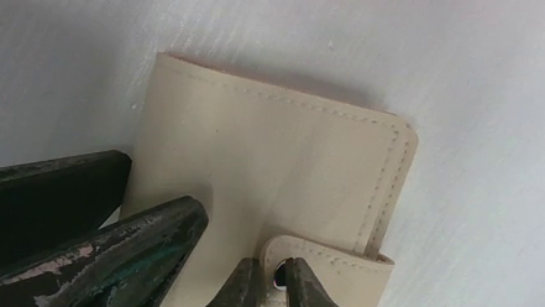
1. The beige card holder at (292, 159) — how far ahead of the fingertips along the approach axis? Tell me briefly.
Something like 22mm.
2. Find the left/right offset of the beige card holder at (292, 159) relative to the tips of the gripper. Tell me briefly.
About 6mm right.
